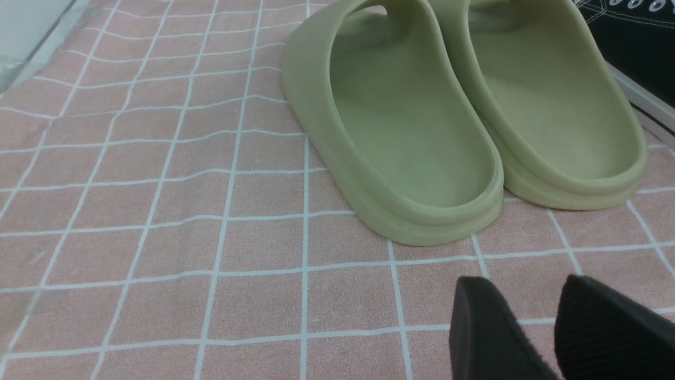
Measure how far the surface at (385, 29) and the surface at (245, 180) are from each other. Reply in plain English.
distance from the surface at (385, 29) to the surface at (245, 180) is roughly 15.9 centimetres
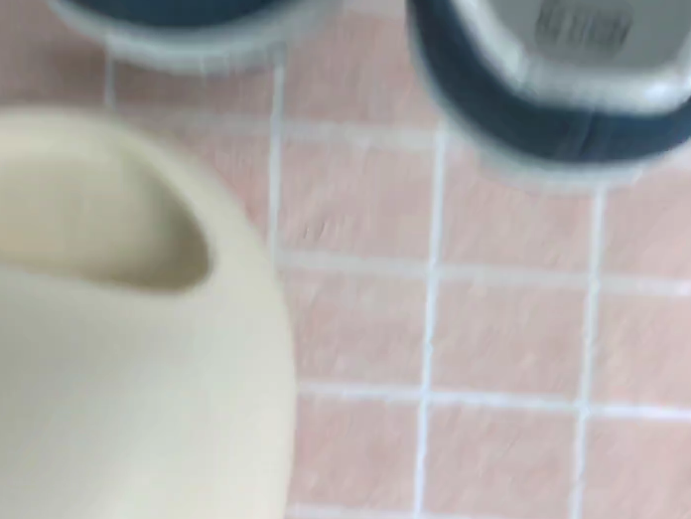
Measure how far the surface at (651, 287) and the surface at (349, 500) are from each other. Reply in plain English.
distance from the surface at (651, 287) to the surface at (349, 500) is roughly 11.2 centimetres
